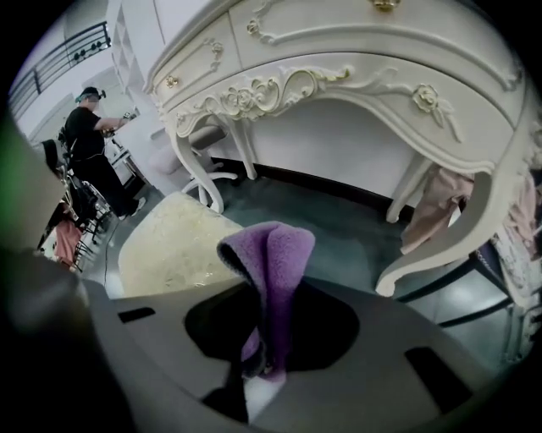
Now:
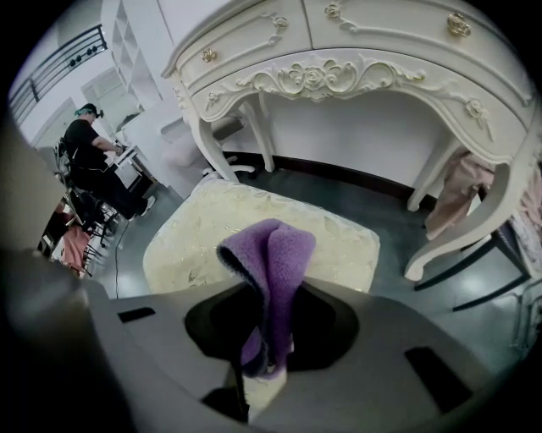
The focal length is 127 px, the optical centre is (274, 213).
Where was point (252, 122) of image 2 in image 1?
[233, 131]
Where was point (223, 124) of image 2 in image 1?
[203, 134]
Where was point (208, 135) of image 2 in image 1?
[186, 148]
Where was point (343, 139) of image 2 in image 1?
[318, 149]
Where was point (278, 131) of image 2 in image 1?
[257, 139]
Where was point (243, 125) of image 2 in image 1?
[225, 134]
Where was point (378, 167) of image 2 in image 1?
[354, 178]
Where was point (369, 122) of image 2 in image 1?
[344, 132]
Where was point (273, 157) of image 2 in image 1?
[255, 165]
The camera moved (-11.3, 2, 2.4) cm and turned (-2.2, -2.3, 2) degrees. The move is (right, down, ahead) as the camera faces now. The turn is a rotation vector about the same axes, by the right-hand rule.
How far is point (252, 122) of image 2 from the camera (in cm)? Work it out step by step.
Match in image 1: (233, 131)
Lens distortion: too large to triangulate
Estimated depth ≈ 63.7 cm
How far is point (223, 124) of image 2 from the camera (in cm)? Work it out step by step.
Match in image 1: (203, 134)
Lens distortion: too large to triangulate
Estimated depth ≈ 58.4 cm
